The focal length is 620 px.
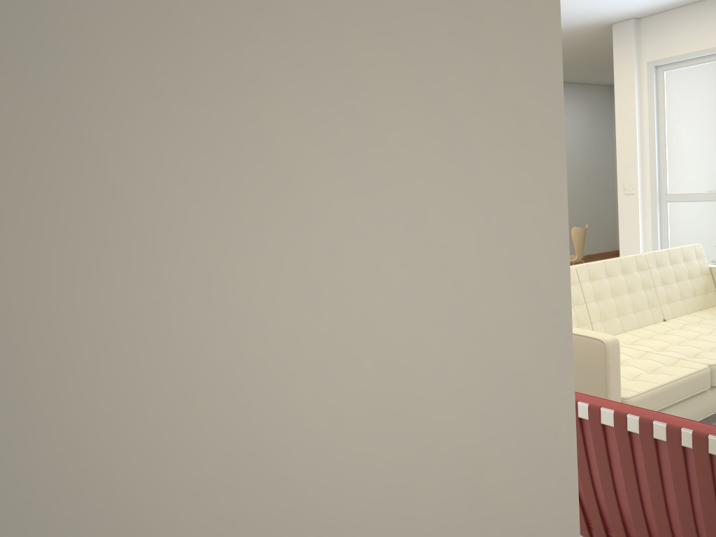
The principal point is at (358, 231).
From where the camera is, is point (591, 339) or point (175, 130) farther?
point (591, 339)

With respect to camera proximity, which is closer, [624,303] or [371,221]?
[371,221]

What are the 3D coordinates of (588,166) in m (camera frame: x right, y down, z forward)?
(4.19, -1.20, 11.26)

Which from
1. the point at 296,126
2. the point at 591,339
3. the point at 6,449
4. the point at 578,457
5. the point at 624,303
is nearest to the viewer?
the point at 6,449

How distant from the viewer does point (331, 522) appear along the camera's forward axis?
0.42m

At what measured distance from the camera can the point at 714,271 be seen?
4.86 meters

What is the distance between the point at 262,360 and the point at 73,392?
0.11 meters

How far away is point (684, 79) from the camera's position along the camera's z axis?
21.1 ft

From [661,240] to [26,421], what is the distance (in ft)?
24.1

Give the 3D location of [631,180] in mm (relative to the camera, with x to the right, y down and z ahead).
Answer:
(3029, -576, 6867)

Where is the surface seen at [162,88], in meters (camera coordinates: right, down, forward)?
(-0.11, -0.08, 0.35)

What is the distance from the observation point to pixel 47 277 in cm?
32

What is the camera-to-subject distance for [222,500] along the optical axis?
1.24 feet

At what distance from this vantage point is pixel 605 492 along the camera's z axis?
1948 mm

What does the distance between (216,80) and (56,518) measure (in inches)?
10.1

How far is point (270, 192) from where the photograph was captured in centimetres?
39

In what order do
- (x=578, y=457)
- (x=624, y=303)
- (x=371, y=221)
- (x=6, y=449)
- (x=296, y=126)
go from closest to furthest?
(x=6, y=449) < (x=296, y=126) < (x=371, y=221) < (x=578, y=457) < (x=624, y=303)

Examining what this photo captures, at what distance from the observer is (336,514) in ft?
1.38

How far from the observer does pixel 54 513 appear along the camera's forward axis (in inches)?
12.8

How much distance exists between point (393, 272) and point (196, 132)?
17cm

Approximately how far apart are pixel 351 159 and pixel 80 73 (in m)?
0.17

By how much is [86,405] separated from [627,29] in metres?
7.48

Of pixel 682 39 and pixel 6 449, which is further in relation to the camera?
pixel 682 39
